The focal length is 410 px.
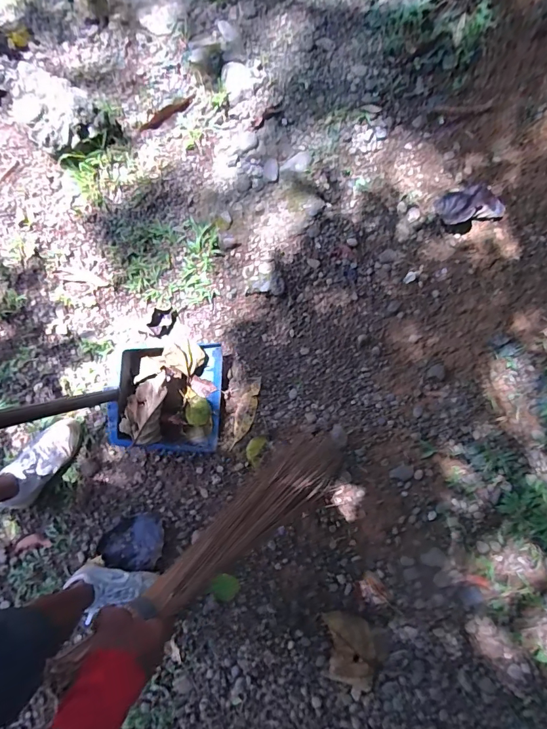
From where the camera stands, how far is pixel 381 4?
53.24 inches

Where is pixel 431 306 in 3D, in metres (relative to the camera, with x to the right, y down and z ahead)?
(0.414, -0.152, 1.076)

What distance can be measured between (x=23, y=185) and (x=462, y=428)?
4.801 ft

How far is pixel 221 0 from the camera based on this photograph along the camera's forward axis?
1359 mm

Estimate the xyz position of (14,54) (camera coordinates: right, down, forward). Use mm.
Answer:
(-904, -1082, 1436)

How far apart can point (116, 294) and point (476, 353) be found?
100.5 centimetres

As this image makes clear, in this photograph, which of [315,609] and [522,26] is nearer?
[315,609]

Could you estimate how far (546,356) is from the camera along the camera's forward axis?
0.981 metres

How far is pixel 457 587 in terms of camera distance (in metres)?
0.917

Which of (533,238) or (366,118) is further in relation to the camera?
(366,118)

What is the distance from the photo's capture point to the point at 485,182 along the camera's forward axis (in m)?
1.135

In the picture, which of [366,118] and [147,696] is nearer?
[147,696]

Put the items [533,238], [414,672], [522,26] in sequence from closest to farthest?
[414,672] → [533,238] → [522,26]

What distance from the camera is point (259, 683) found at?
3.035 feet

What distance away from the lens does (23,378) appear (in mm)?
1180

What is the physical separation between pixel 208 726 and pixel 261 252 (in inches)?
45.70

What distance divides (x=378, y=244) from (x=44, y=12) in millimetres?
1563

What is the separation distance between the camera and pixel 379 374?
3.540 ft

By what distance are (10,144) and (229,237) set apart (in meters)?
0.817

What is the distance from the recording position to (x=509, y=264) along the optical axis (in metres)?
1.052

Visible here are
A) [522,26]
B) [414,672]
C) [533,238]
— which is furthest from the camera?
[522,26]

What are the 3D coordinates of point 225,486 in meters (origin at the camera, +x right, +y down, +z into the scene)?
(-0.122, 0.307, 1.039)

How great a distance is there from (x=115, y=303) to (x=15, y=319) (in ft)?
0.970
